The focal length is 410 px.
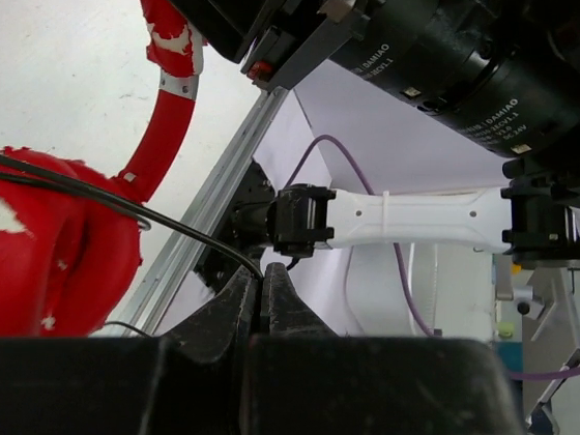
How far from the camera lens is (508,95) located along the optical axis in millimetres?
160

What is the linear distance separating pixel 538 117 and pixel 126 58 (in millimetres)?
395

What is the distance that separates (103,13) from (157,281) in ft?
0.919

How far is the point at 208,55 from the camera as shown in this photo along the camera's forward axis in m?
0.542

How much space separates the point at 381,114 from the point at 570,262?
406 millimetres

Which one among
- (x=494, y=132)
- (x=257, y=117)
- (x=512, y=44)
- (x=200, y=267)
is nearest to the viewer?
(x=512, y=44)

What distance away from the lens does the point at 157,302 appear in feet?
1.449

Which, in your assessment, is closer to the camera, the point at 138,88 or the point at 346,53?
the point at 346,53

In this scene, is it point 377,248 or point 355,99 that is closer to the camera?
point 355,99

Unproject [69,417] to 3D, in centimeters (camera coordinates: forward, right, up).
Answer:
(2.9, -1.7, -1.5)

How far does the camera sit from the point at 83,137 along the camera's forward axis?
1.231 feet

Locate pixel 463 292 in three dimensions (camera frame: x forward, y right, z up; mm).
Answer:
(2633, 1118, -485)

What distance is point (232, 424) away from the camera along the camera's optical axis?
2.46 inches

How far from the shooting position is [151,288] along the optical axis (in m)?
0.437

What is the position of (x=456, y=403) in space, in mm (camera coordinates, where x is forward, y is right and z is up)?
(31, 13, -14)

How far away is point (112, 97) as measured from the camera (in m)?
0.405

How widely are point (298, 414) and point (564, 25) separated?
0.510 feet

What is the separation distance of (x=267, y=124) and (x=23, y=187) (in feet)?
1.738

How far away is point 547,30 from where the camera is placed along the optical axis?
0.465ft

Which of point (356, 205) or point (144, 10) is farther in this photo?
point (356, 205)

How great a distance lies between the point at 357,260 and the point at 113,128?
2.110 feet

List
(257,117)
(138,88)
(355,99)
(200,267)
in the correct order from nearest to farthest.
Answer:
(138,88) → (200,267) → (257,117) → (355,99)

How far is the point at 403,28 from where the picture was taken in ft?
0.469
